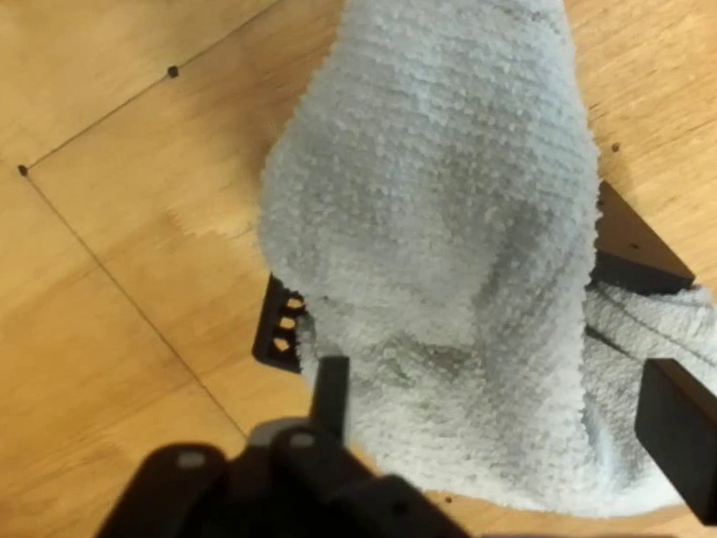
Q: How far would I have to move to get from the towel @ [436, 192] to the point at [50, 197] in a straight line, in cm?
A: ~27.1 cm.
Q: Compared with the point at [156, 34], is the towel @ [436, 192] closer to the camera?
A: Yes.
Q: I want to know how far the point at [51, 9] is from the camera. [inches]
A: ~13.0 in.
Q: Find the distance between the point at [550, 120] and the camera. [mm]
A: ~163 mm.
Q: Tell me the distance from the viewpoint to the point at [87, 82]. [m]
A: ~0.342 m.
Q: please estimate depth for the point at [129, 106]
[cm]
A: ~34.5 cm.
